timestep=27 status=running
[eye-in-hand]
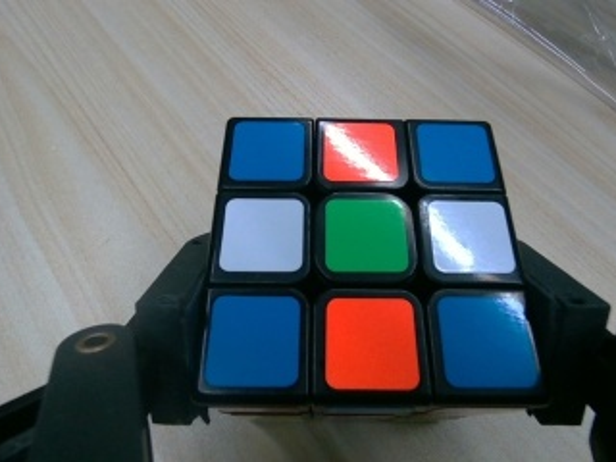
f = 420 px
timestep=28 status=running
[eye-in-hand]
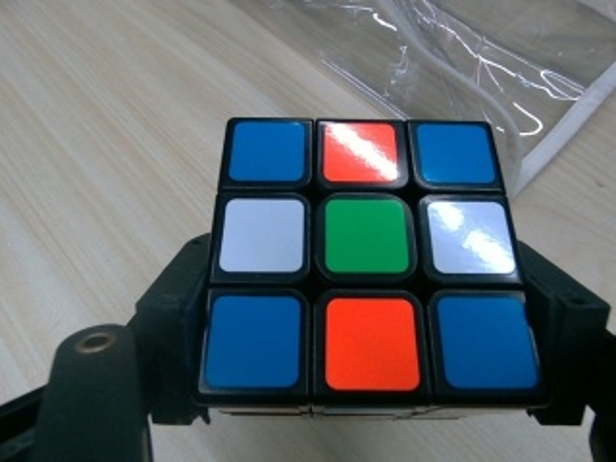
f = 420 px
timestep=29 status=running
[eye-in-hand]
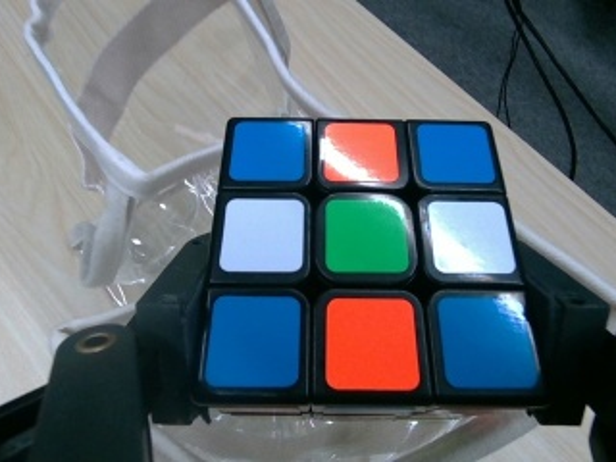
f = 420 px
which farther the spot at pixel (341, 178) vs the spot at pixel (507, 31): The spot at pixel (507, 31)
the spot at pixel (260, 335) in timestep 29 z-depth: 71 mm
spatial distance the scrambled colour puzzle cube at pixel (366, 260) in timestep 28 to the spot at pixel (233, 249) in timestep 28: 25 mm
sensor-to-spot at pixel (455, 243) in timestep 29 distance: 79 mm
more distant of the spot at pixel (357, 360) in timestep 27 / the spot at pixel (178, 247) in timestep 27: The spot at pixel (178, 247) in timestep 27
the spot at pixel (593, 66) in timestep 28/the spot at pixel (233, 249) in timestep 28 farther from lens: The spot at pixel (593, 66) in timestep 28
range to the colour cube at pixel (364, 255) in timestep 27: 77 mm
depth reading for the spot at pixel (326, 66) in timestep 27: 176 mm
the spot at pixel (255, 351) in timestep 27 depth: 69 mm
